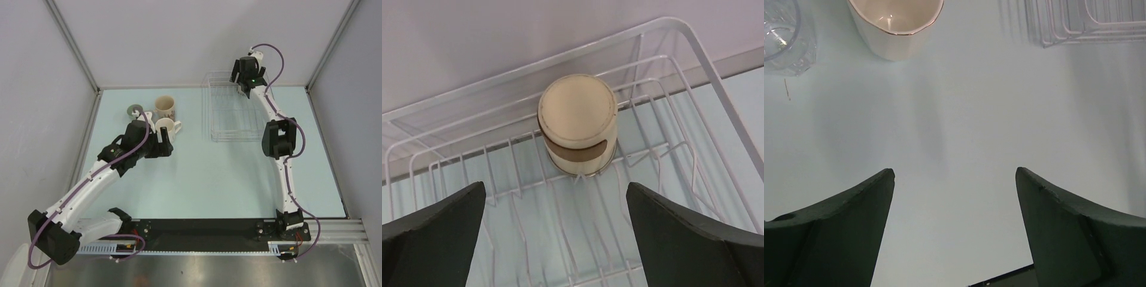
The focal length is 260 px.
Is 4 inches more than the distance from the fingertips to the dish rack at (560, 263)? -> no
